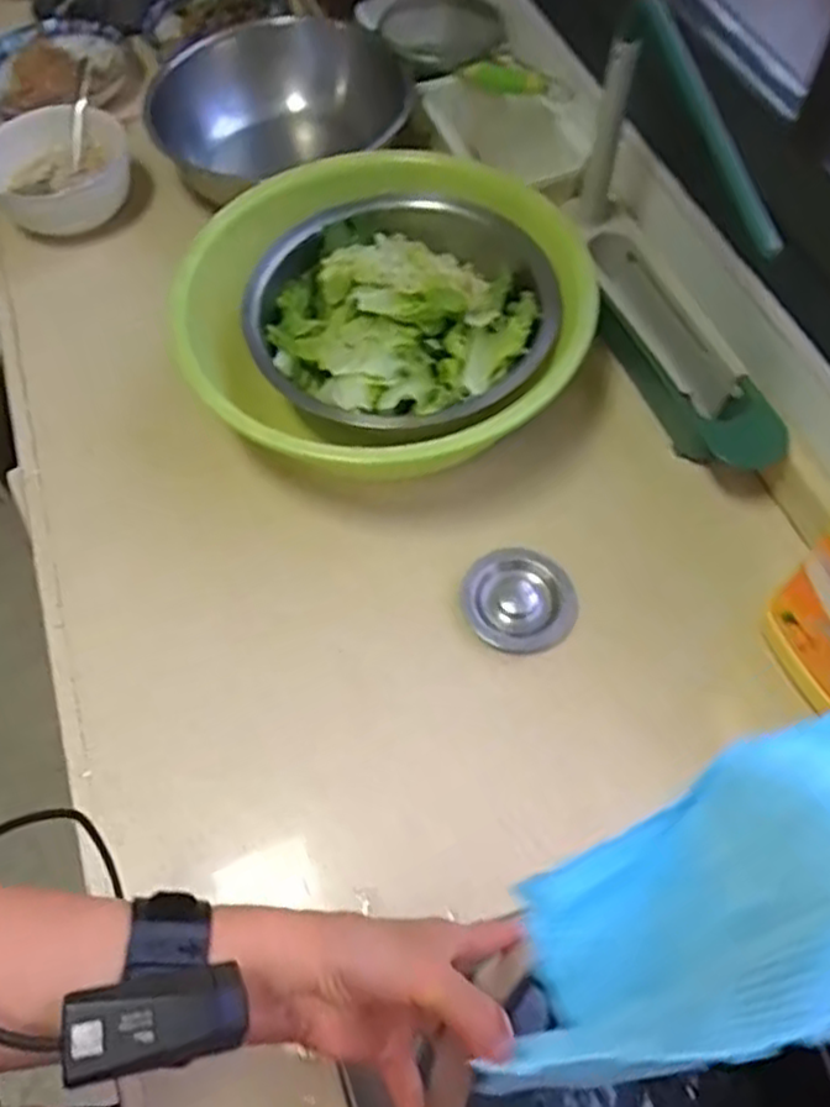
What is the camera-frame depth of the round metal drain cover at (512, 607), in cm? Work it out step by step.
Edges: (460, 601), (578, 601)
Actual span parallel to the image plane ≈ 9.1 cm
Span in pixels = 578 - 460 = 118 px
Focal length ≈ 830 px
Depth = focal length × actual span / span in pixels = 830 × 9.1 / 118 = 64.0 cm
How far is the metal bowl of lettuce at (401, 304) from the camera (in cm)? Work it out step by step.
Edges: (241, 319), (561, 319)
Actual span parallel to the image plane ≈ 28.0 cm
Span in pixels = 561 - 241 = 320 px
Depth = focal length × actual span / span in pixels = 830 × 28.0 / 320 = 72.6 cm
